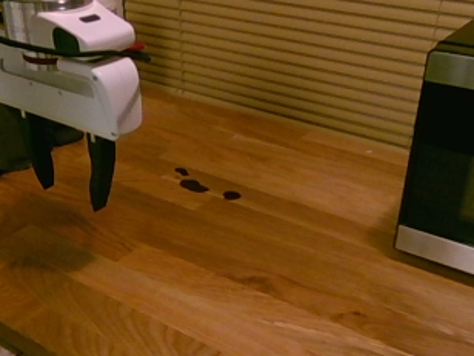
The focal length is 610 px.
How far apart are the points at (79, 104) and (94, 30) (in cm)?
7.7
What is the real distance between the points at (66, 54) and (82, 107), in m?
0.056
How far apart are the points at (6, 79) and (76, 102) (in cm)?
10.8
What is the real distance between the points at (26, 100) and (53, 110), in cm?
4.2
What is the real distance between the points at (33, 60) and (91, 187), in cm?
13.9
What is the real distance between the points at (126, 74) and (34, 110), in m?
0.132
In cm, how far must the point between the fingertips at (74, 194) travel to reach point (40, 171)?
4.7
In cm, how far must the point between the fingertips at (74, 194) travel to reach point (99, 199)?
5.1
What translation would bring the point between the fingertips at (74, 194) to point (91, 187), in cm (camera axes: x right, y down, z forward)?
2.8, -0.6, -4.4
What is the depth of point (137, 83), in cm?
57.9
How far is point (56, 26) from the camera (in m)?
0.544
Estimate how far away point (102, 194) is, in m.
0.655
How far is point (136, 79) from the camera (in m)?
0.576
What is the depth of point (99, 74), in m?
0.548
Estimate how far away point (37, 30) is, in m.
0.552
